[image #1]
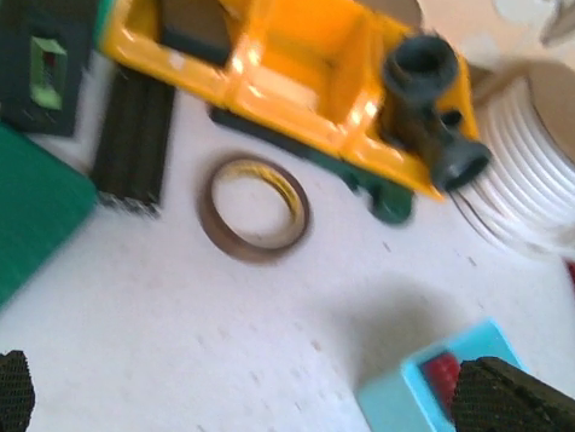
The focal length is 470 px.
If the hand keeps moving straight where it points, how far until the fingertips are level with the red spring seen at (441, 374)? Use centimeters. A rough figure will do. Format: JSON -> {"answer_cm": 21}
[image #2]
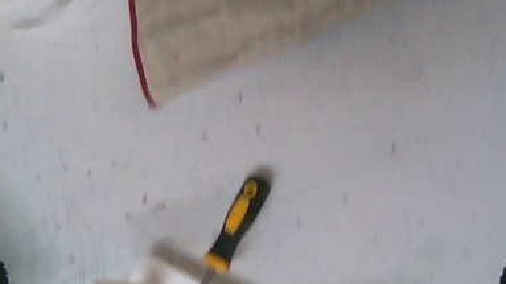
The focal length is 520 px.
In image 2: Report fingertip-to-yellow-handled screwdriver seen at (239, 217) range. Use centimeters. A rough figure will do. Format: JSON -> {"answer_cm": 21}
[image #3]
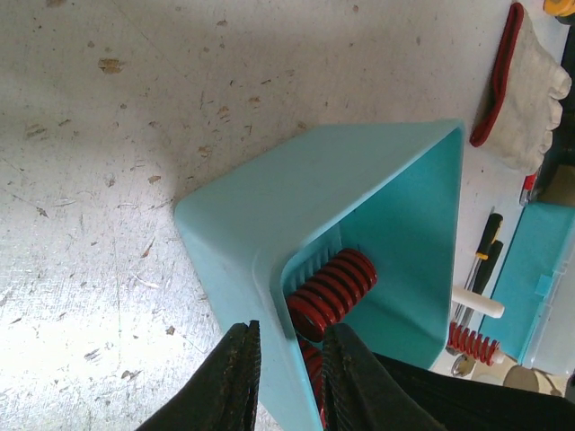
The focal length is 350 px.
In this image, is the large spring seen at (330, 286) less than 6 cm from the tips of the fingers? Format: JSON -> {"answer": false}
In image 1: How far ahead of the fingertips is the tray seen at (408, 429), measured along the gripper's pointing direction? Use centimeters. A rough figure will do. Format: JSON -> {"answer_cm": 15}
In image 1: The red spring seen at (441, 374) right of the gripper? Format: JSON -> {"answer": true}
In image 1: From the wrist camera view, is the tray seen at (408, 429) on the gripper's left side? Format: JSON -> {"answer": false}
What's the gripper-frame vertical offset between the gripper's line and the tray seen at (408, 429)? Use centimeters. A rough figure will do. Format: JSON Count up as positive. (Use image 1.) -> {"up_cm": -19}
